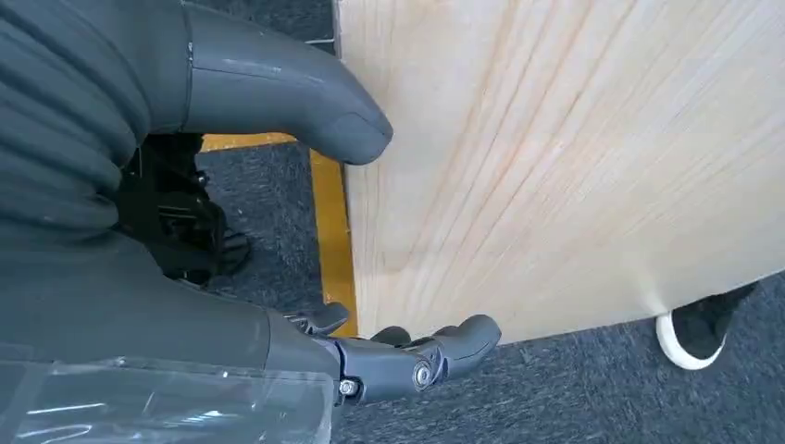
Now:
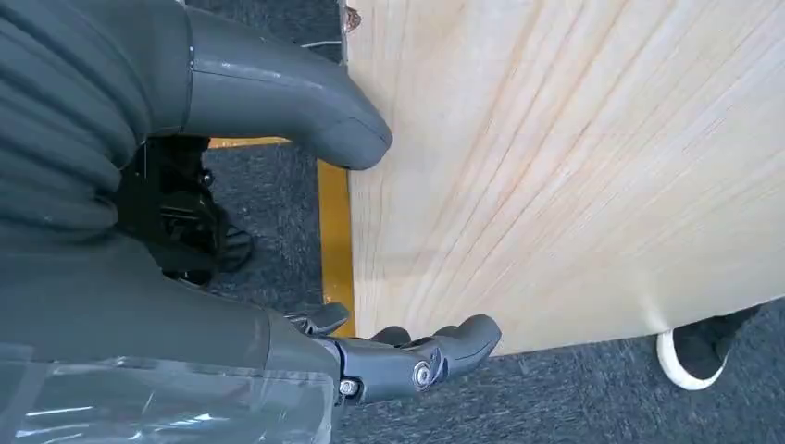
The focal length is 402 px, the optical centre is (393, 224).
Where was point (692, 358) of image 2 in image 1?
[692, 339]
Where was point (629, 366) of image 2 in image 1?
[630, 350]
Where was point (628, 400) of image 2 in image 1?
[630, 383]
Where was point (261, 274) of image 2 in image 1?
[260, 275]
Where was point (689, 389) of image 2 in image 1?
[689, 369]
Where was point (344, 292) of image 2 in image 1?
[344, 291]
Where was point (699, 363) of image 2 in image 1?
[699, 343]
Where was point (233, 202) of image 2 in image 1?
[229, 204]
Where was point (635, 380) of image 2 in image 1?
[636, 363]
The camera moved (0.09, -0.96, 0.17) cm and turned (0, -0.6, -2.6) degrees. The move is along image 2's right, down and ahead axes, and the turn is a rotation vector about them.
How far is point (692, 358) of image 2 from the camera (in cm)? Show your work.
Same point in image 1: (692, 339)
Lens distortion: small
Corrected for the turn = (692, 339) rotated by (0, 0.6, 2.6) degrees = (693, 354)
Disparity in y = 354 − 358 = -4 px, too small to triangulate
Depth ≈ 79.6 cm
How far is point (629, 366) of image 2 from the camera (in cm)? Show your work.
Same point in image 1: (630, 350)
Lens distortion: small
Corrected for the turn = (630, 350) rotated by (0, 0.6, 2.6) degrees = (630, 362)
Disparity in y = 362 − 366 = -4 px, too small to triangulate
Depth ≈ 79.7 cm
